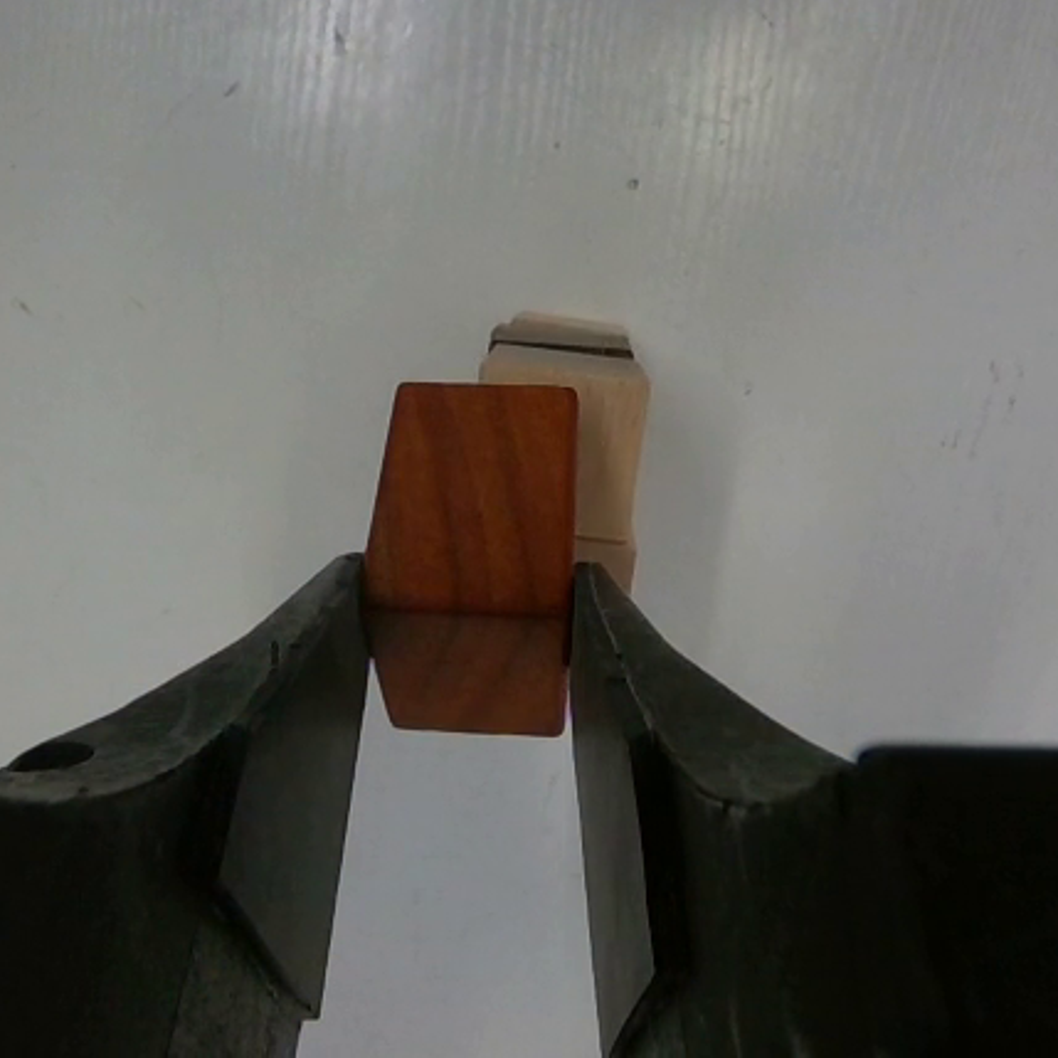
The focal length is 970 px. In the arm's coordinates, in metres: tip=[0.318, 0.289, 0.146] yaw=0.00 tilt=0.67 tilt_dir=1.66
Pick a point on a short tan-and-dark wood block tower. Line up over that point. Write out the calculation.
Short tan-and-dark wood block tower: at (607, 455)
Spot straight below the gripper: (469, 580)
Gap right in the picture ≈ 0.022 m
Gap up in the picture ≈ 0.014 m
Picture right, in the arm's axes = (cos(yaw), sin(yaw)) = (cos(0.00), sin(0.00)) = (1.000, 0.000)
Picture up, in the arm's axes = (-sin(yaw), cos(yaw)) = (0.000, 1.000)
Move = gap right · picture right + gap up · picture up = 0.022 · (1.000, 0.000) + 0.014 · (0.000, 1.000) = (0.022, 0.014) m
Target = tip + move = (0.318, 0.289) + (0.022, 0.014) = (0.340, 0.303) m
Distance to move = √(0.022² + 0.014²) = 0.026 m
Lined up before moving (within 0.02 m)? 0.026 ≥ 0.02, so no
